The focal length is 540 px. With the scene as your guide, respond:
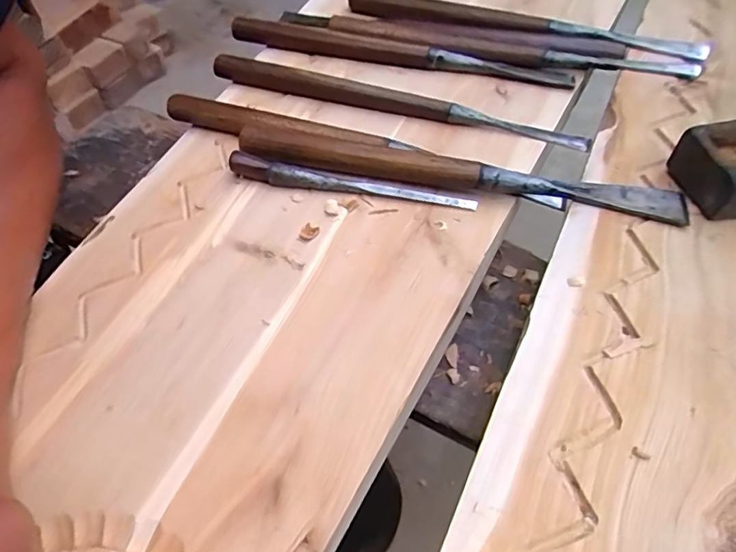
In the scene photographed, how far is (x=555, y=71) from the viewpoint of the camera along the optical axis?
0.385m

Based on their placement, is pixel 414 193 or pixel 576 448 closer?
pixel 576 448

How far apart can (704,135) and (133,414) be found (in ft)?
1.026

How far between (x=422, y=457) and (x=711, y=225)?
0.615 metres

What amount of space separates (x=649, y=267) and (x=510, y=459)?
0.126 m

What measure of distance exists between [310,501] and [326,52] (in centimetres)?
32.2

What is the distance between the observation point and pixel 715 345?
248 millimetres

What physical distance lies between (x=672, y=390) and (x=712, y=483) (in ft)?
0.126

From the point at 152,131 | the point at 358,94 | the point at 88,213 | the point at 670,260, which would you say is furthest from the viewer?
the point at 152,131

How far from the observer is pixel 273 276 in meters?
0.283

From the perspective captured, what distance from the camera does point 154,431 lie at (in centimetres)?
23.1

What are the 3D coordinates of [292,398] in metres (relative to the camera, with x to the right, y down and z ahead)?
(-0.035, 0.056, 0.242)

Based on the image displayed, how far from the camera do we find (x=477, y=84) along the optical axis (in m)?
0.393

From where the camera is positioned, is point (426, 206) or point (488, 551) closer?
point (488, 551)

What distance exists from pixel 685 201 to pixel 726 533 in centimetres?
16.6

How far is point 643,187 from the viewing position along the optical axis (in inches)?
11.90

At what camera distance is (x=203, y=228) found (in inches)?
11.89

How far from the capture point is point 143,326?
263 mm

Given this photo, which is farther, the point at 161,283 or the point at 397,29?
the point at 397,29

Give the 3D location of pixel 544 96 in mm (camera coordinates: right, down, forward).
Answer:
(122, -125, 383)

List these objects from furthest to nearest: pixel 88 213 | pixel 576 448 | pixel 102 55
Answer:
pixel 102 55, pixel 88 213, pixel 576 448

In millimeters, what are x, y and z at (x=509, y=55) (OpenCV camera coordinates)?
(100, -158, 391)

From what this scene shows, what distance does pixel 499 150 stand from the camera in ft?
1.190
